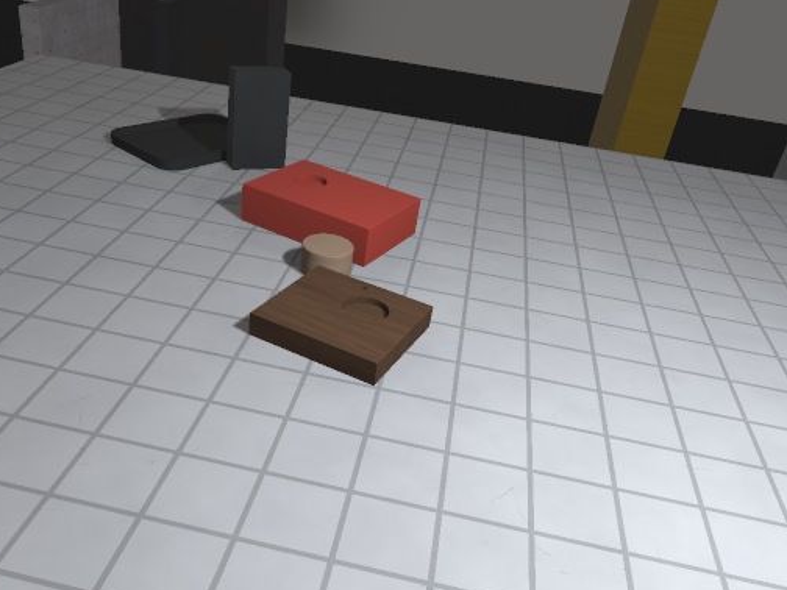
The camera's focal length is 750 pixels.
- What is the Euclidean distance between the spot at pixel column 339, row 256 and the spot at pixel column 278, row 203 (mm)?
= 91
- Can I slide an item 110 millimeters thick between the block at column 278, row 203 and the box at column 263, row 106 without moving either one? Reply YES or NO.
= NO
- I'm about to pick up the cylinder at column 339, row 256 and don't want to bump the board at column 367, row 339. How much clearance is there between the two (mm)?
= 5
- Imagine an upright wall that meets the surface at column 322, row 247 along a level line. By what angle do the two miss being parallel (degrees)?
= 88
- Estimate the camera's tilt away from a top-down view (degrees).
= 61
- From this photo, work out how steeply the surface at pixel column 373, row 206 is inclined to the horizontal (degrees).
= 0
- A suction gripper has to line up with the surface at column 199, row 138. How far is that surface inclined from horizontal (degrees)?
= 0
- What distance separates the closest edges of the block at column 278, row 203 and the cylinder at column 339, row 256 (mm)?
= 7
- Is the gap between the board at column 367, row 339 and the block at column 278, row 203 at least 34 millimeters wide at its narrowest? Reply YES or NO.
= YES
